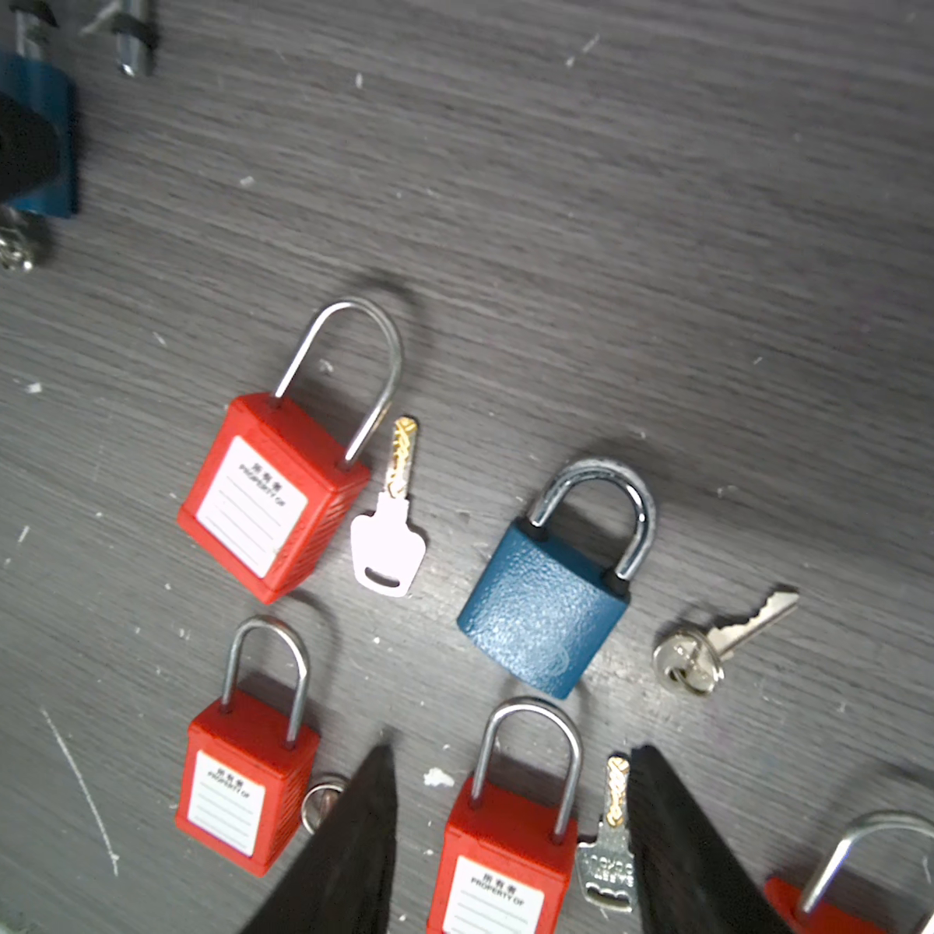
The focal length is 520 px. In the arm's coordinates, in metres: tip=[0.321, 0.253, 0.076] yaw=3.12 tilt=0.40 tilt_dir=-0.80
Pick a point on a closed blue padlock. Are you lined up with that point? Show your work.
Closed blue padlock: pixel (543, 605)
Where the gripper would land: (567, 637)
Error right in the image ≈ -0.007 m
Error up in the image ≈ 0.008 m
Image right, in the arm's axes = (cos(yaw), sin(yaw)) = (cos(3.12), sin(3.12)) = (-1.000, 0.022)
Image up, in the arm's axes = (-sin(yaw), cos(yaw)) = (-0.022, -1.000)
Move = error right × image right + error up × image up = -0.007 × (-1.000, 0.022) + 0.008 × (-0.022, -1.000) = (0.007, -0.008) m
Target = tip + move = (0.321, 0.253) + (0.007, -0.008) = (0.328, 0.245) m
Length of the move = √(0.007² + (-0.008)²) = 0.011 m
Lined up (within 0.02 m)? 0.011 < 0.02, so yes
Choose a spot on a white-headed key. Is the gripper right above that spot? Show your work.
White-headed key: pixel (389, 526)
Where the gripper would land: (567, 637)
Error right in the image ≈ -0.058 m
Error up in the image ≈ 0.022 m
Image right, in the arm's axes = (cos(yaw), sin(yaw)) = (cos(3.12), sin(3.12)) = (-1.000, 0.022)
Image up, in the arm's axes = (-sin(yaw), cos(yaw)) = (-0.022, -1.000)
Move = error right × image right + error up × image up = -0.058 × (-1.000, 0.022) + 0.022 × (-0.022, -1.000) = (0.058, -0.023) m
Target = tip + move = (0.321, 0.253) + (0.058, -0.023) = (0.379, 0.230) m
Length of the move = √(0.058² + (-0.023)²) = 0.062 m
Lined up (within 0.02 m)? 0.062 ≥ 0.02, so no
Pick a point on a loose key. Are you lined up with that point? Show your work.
Loose key: pixel (724, 639)
Where the gripper would land: (567, 637)
Error right in the image ≈ 0.040 m
Error up in the image ≈ -0.001 m
Image right, in the arm's axes = (cos(yaw), sin(yaw)) = (cos(3.12), sin(3.12)) = (-1.000, 0.022)
Image up, in the arm's axes = (-sin(yaw), cos(yaw)) = (-0.022, -1.000)
Move = error right × image right + error up × image up = 0.040 × (-1.000, 0.022) + (-0.001) × (-0.022, -1.000) = (-0.040, 0.002) m
Target = tip + move = (0.321, 0.253) + (-0.040, 0.002) = (0.281, 0.255) m
Length of the move = √((-0.040)² + 0.002²) = 0.040 m
Lined up (within 0.02 m)? 0.040 ≥ 0.02, so no
